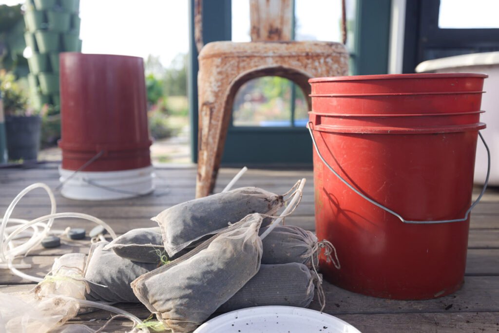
the burlap sack at column 211, row 215 vs the white bucket at column 106, row 184 farther - The white bucket.
depth diff point column 416, row 14 - point column 212, row 136 - 0.8 m.
depth of the red plastic bucket at column 398, row 177 - 1.1 m.
point column 343, row 134 z distance from camera - 1.1 m.
depth reading for point column 453, row 47 - 2.5 m.
distance the red plastic bucket at column 398, row 177 to point column 453, row 47 - 1.6 m.
measured distance the burlap sack at column 211, row 215 to the white bucket at column 106, row 184 - 0.9 m.
